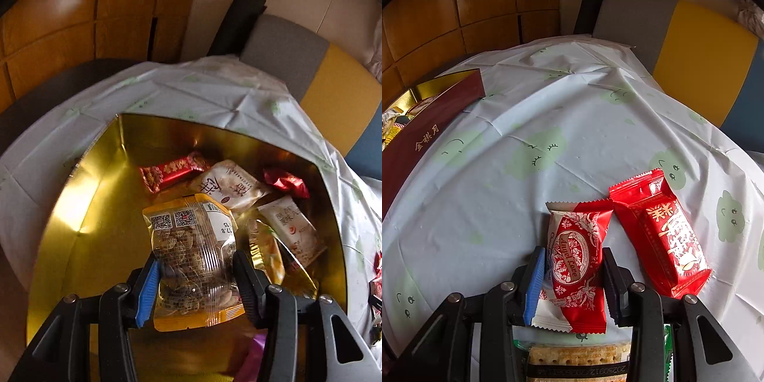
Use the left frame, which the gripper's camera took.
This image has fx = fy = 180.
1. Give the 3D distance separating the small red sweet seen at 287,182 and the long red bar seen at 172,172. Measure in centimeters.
14
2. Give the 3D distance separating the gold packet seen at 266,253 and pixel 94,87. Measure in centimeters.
45
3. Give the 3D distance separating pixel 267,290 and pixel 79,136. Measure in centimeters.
29
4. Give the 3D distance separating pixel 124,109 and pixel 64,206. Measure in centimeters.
22
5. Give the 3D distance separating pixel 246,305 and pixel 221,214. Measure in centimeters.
6
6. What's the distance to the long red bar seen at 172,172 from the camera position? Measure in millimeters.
194
